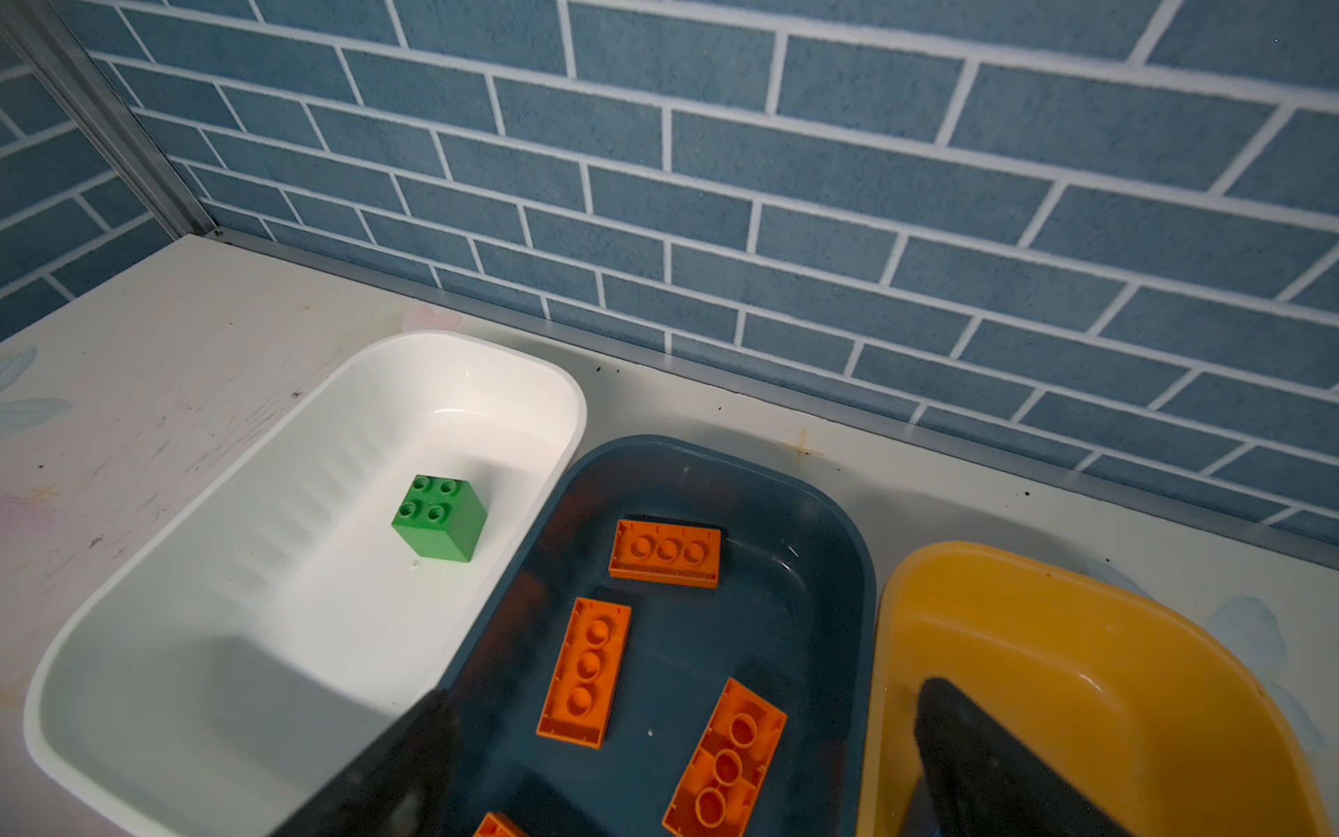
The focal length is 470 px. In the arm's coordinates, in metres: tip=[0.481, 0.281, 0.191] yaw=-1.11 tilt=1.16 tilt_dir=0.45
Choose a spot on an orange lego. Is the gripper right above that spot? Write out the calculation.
Orange lego: at (718, 789)
Spot straight below the gripper: (669, 792)
Error right in the picture ≈ 0.022 m
Error up in the picture ≈ 0.000 m
Picture right, in the arm's axes = (cos(yaw), sin(yaw)) = (cos(-1.11), sin(-1.11)) = (0.445, -0.896)
Picture up, in the arm's axes = (-sin(yaw), cos(yaw)) = (0.896, 0.445)
Move = error right * picture right + error up * picture up = 0.022 * (0.445, -0.896) + 0.000 * (0.896, 0.445) = (0.010, -0.020) m
Goal = tip + move = (0.481, 0.281) + (0.010, -0.020) = (0.491, 0.261) m
Length of the move = sqrt(0.010^2 + (-0.020)^2) = 0.022 m
Lined up (within 0.02 m)? 0.022 >= 0.02, so no
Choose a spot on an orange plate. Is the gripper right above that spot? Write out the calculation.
Orange plate: at (662, 553)
Spot straight below the gripper: (669, 792)
Error right in the picture ≈ -0.004 m
Error up in the picture ≈ 0.110 m
Picture right, in the arm's axes = (cos(yaw), sin(yaw)) = (cos(-1.11), sin(-1.11)) = (0.445, -0.896)
Picture up, in the arm's axes = (-sin(yaw), cos(yaw)) = (0.896, 0.445)
Move = error right * picture right + error up * picture up = -0.004 * (0.445, -0.896) + 0.110 * (0.896, 0.445) = (0.097, 0.053) m
Goal = tip + move = (0.481, 0.281) + (0.097, 0.053) = (0.578, 0.334) m
Length of the move = sqrt(0.097^2 + 0.053^2) = 0.111 m
Lined up (within 0.02 m)? 0.111 >= 0.02, so no
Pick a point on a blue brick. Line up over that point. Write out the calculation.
Blue brick: at (1178, 242)
Spot straight below the gripper: (669, 792)
Error right in the picture ≈ 0.261 m
Error up in the picture ≈ 0.206 m
Picture right, in the arm's axes = (cos(yaw), sin(yaw)) = (cos(-1.11), sin(-1.11)) = (0.445, -0.896)
Picture up, in the arm's axes = (-sin(yaw), cos(yaw)) = (0.896, 0.445)
Move = error right * picture right + error up * picture up = 0.261 * (0.445, -0.896) + 0.206 * (0.896, 0.445) = (0.301, -0.142) m
Goal = tip + move = (0.481, 0.281) + (0.301, -0.142) = (0.782, 0.139) m
Length of the move = sqrt(0.301^2 + (-0.142)^2) = 0.333 m
Lined up already (within 0.02 m)? 0.333 >= 0.02, so no
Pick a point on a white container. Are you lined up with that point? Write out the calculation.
White container: at (276, 626)
Spot straight below the gripper: (669, 792)
Error right in the picture ≈ -0.223 m
Error up in the picture ≈ 0.074 m
Picture right, in the arm's axes = (cos(yaw), sin(yaw)) = (cos(-1.11), sin(-1.11)) = (0.445, -0.896)
Picture up, in the arm's axes = (-sin(yaw), cos(yaw)) = (0.896, 0.445)
Move = error right * picture right + error up * picture up = -0.223 * (0.445, -0.896) + 0.074 * (0.896, 0.445) = (-0.033, 0.233) m
Goal = tip + move = (0.481, 0.281) + (-0.033, 0.233) = (0.448, 0.514) m
Length of the move = sqrt((-0.033)^2 + 0.233^2) = 0.235 m
Lined up (within 0.02 m)? 0.235 >= 0.02, so no
